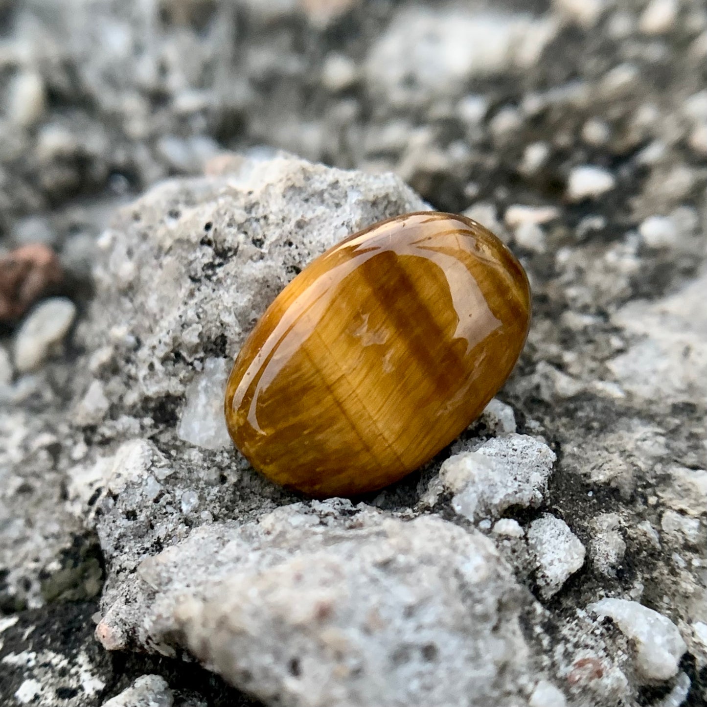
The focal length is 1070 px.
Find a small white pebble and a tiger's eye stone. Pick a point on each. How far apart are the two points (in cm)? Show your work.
Small white pebble: at (646, 635), depth ≈ 5.6 cm
Tiger's eye stone: at (377, 353), depth ≈ 6.0 cm
Gap across the image ≈ 2.0 cm
Depth gap = 6.0 − 5.6 = 0.4 cm
Straight-line distance = √(gap across the image² + depth gap²) = √(2.0² + 0.4²) = 2.0 cm
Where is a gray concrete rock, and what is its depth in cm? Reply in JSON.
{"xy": [495, 476], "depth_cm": 6.0}
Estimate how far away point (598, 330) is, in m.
0.07
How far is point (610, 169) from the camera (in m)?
0.08
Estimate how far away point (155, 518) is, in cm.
6.3
